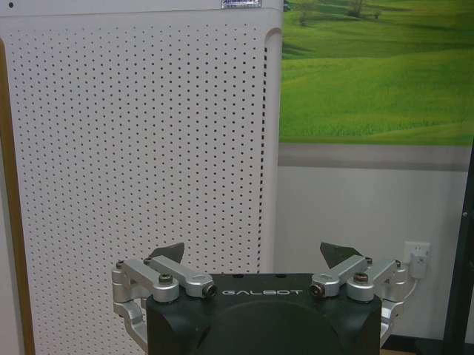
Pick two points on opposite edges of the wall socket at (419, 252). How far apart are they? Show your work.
Actual span ≈ 8.5 cm
Opposite edges: (404, 252), (429, 252)
Span in pixels = 429 - 404 = 25 px
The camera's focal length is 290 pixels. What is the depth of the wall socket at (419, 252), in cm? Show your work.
Distance from the camera = focal length × actual span / span in pixels = 290 × 8.5 / 25 = 98.6 cm
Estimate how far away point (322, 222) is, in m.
1.07
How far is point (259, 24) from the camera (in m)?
0.50
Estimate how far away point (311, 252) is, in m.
1.10
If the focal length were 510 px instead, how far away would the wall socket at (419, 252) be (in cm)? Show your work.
Distance from the camera = focal length × actual span / span in pixels = 510 × 8.5 / 25 = 173.4 cm
